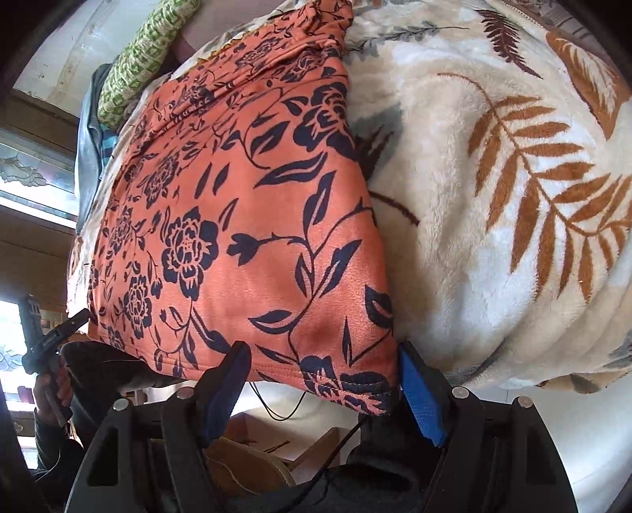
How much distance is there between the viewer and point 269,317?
124mm

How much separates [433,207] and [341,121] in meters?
0.070

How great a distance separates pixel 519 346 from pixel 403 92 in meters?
0.167

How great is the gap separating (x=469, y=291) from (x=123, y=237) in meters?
0.367

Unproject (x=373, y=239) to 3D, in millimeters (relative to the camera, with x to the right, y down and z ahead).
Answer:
(23, -17, 102)

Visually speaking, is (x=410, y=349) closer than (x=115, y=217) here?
Yes

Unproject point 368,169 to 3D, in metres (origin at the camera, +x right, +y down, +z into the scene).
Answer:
(0.028, -0.063, 0.127)

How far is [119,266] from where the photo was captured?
9.25 inches

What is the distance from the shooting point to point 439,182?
0.351 ft

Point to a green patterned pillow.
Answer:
(145, 51)

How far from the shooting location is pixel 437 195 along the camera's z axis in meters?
0.108

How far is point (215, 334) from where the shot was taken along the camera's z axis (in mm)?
146

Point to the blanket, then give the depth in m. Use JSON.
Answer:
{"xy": [493, 205], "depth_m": 0.098}

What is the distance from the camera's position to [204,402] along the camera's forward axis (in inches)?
2.62

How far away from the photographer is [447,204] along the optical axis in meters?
0.106

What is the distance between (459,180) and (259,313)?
0.420 feet

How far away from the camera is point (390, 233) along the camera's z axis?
11.8 centimetres

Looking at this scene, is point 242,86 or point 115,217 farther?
point 115,217

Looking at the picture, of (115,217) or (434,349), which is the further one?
(115,217)
